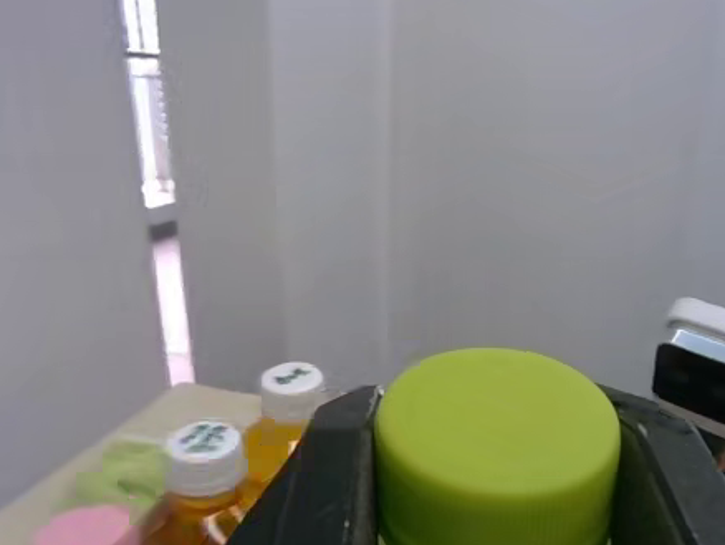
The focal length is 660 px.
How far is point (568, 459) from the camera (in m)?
0.075
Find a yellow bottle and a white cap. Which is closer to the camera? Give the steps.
Yellow bottle: at (293, 385), depth ≈ 29.5 cm
White cap: at (206, 454), depth ≈ 24.8 cm
Depths: 24.8 < 29.5
Closer: white cap
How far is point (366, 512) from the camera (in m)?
0.074
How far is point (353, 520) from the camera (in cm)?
6.6
